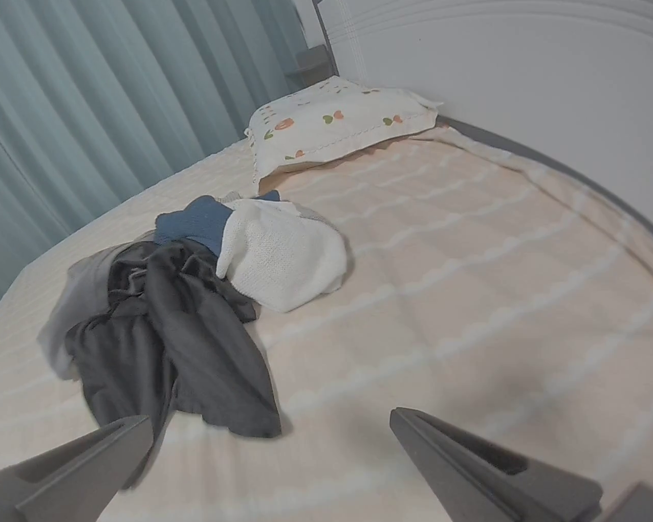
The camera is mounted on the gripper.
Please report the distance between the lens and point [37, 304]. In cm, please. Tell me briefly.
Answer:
From the lens, point [37, 304] is about 49.0 cm away.
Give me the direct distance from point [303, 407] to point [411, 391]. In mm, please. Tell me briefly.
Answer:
The distance of point [303, 407] from point [411, 391] is about 90 mm.
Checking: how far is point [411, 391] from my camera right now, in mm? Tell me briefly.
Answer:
From where the picture was taken, point [411, 391] is about 201 mm away.
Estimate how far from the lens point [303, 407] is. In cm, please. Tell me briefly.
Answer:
Point [303, 407] is at a depth of 20.6 cm.
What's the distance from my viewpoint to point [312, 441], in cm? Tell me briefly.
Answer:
Point [312, 441] sits 18.2 cm from the camera.
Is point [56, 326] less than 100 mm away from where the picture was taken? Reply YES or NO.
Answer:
NO.
